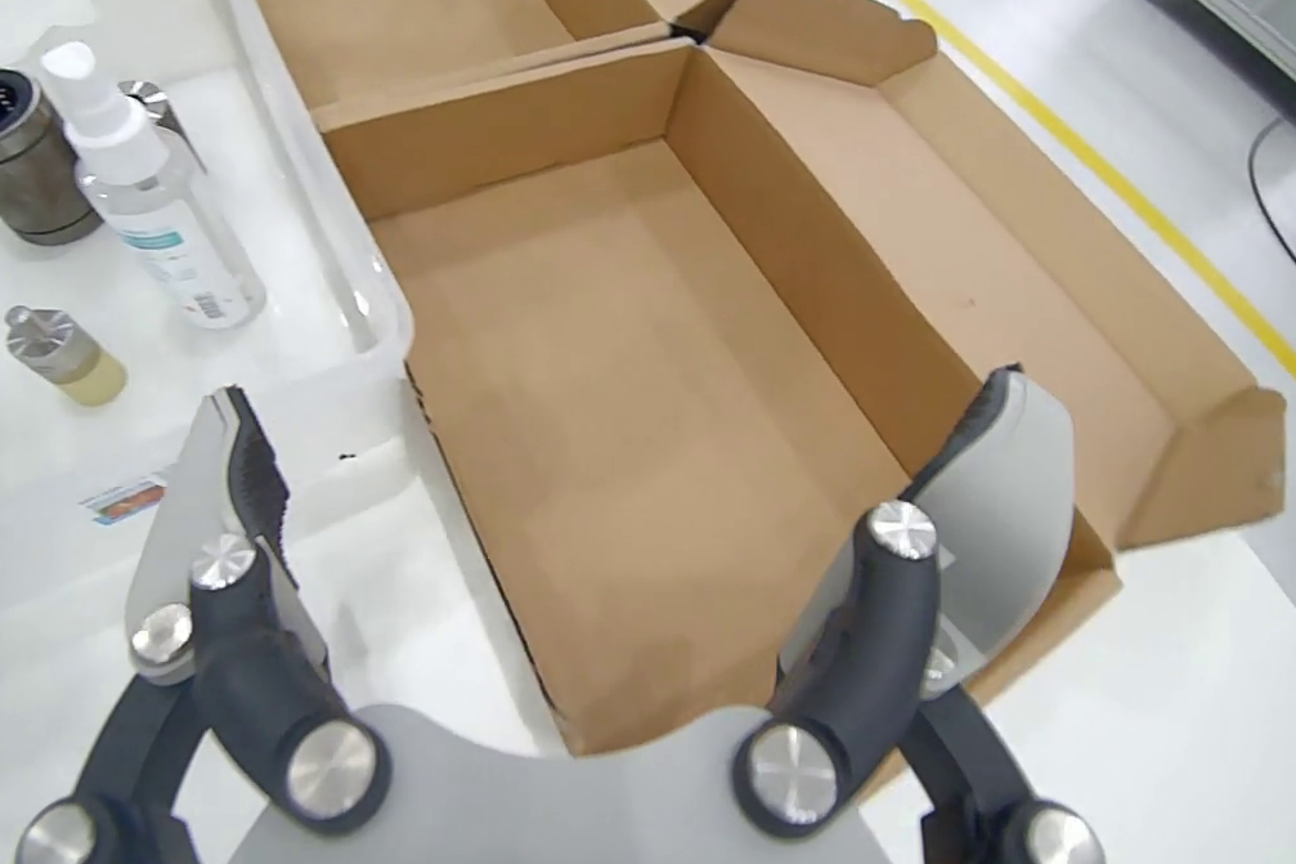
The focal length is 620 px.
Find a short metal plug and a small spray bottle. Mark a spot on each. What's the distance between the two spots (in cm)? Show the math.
Short metal plug: pixel (64, 349), depth ≈ 24.5 cm
Small spray bottle: pixel (152, 207), depth ≈ 22.5 cm
Offset across the image ≈ 7.5 cm
Depth offset = 24.5 - 22.5 = 2.0 cm
Distance = √(offset across the image² + depth offset²) = √(7.5² + 2.0²) = 7.8 cm
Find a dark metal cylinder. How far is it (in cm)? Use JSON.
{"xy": [0, 153], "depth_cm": 25.9}
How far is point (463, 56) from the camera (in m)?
0.414
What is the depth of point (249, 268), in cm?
29.0
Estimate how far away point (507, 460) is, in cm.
28.9
